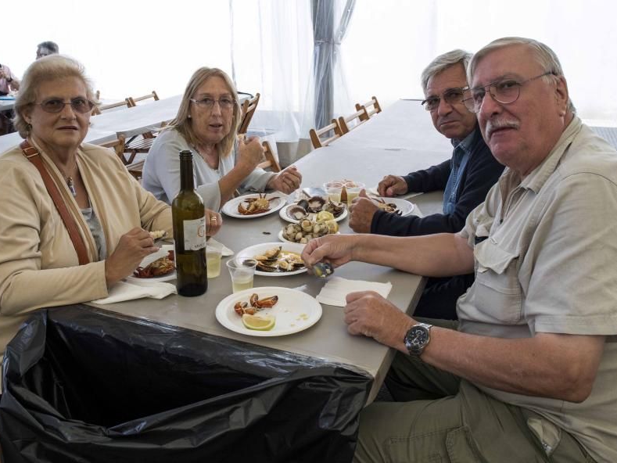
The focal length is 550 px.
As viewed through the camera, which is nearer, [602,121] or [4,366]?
[4,366]

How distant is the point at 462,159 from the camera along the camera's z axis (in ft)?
6.98

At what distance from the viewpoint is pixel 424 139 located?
11.7 feet

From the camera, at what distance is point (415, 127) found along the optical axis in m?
3.90

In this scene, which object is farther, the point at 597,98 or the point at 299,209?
the point at 597,98

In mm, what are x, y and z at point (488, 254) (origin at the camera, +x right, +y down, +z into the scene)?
(441, 57, 1360)

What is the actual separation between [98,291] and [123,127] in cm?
305

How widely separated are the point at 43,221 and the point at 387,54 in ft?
15.1

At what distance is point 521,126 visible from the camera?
4.23 feet

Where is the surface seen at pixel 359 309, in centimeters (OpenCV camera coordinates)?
(12, 18, 129)

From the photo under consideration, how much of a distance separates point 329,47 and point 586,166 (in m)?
4.60

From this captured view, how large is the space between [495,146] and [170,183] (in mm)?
1414

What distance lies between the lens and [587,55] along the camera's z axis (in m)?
5.12

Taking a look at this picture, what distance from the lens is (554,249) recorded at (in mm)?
1116

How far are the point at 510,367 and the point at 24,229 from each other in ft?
4.03

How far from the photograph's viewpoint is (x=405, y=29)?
5.38 meters

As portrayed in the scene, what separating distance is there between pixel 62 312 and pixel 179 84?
5514 millimetres

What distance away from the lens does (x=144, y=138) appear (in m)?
5.31

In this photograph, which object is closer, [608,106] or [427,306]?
[427,306]

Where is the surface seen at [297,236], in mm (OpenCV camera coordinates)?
(-37, 17, 1876)

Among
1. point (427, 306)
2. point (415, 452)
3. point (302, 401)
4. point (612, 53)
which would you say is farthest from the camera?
point (612, 53)

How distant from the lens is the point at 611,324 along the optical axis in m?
1.04

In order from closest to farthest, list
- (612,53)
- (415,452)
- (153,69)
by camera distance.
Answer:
(415,452)
(612,53)
(153,69)
